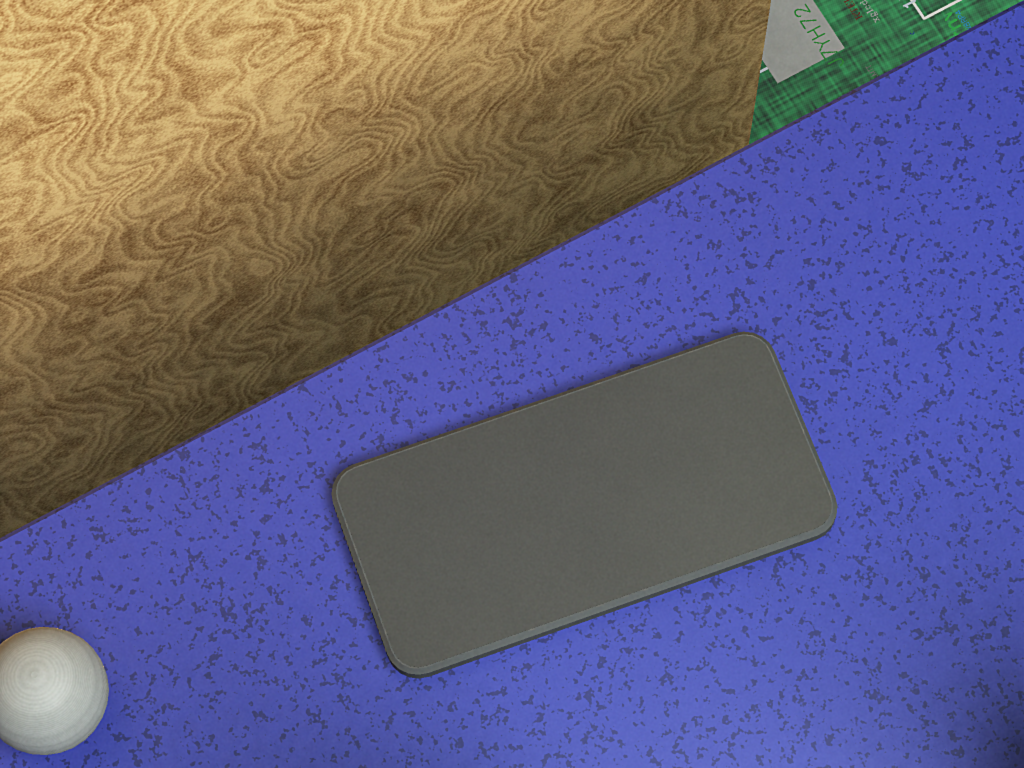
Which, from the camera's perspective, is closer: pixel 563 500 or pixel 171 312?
pixel 563 500

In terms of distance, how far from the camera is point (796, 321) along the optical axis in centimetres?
102.3

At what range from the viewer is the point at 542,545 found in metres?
0.989

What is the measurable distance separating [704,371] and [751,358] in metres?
0.016

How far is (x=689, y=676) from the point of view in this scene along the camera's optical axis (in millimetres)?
982

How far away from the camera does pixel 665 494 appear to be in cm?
99.4

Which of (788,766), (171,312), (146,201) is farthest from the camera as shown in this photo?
(171,312)

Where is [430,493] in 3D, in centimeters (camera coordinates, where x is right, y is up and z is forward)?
(-2.6, -3.5, 99.5)

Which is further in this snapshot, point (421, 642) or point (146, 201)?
point (146, 201)

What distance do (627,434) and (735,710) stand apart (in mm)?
96

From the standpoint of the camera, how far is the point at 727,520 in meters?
0.991

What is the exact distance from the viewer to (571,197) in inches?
60.74

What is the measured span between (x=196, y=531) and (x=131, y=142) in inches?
11.03

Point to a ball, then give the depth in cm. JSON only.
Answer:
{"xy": [49, 690], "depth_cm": 94.2}

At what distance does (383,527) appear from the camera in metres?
0.991

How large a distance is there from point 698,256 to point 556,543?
11.3 cm

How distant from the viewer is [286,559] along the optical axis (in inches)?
39.23

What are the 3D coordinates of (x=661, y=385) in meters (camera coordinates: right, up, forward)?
(0.049, 0.000, 1.007)
